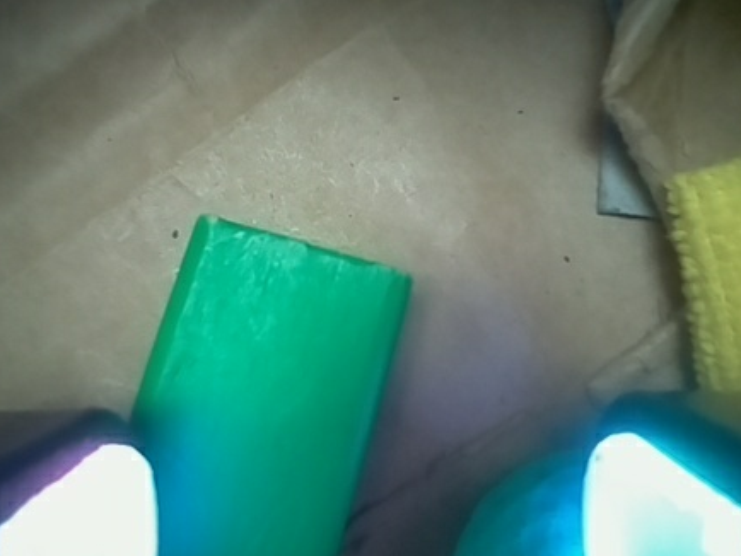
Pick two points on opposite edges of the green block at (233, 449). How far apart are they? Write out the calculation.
Actual size ≈ 3.0 cm
Edge pixels: (133, 420), (355, 484)
Size in pixels = √((355 - 133)² + (484 - 420)²) = 231 px
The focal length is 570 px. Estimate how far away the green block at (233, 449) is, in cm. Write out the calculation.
Depth = focal length × actual size / size in pixels = 570 × 3.0 / 231 = 7.4 cm
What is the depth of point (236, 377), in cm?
7.2
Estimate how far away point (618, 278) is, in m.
0.084
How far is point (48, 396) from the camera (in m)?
0.084
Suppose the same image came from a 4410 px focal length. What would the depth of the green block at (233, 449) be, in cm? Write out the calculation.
Depth = focal length × actual size / size in pixels = 4410 × 3.0 / 231 = 57.3 cm
